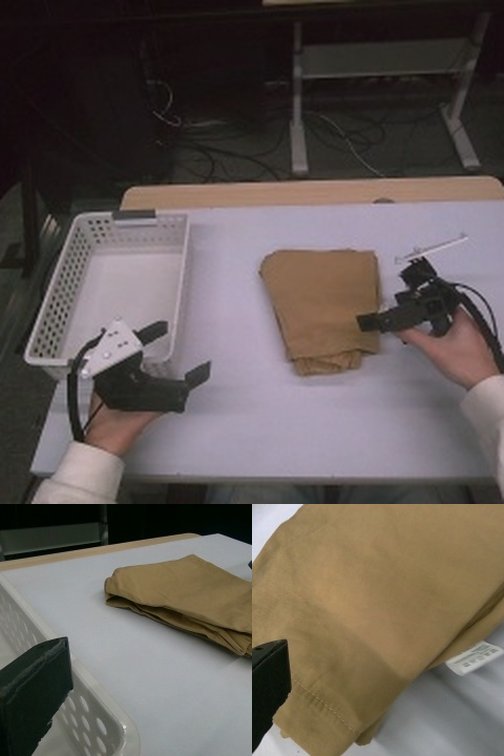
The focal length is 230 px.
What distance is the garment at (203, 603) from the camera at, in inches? 11.0 inches
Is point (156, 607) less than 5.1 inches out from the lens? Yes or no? no
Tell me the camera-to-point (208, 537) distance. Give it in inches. 23.6 inches
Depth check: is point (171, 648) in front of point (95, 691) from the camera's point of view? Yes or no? no
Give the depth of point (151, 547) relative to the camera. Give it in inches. 20.1 inches
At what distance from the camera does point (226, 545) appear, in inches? 21.9 inches
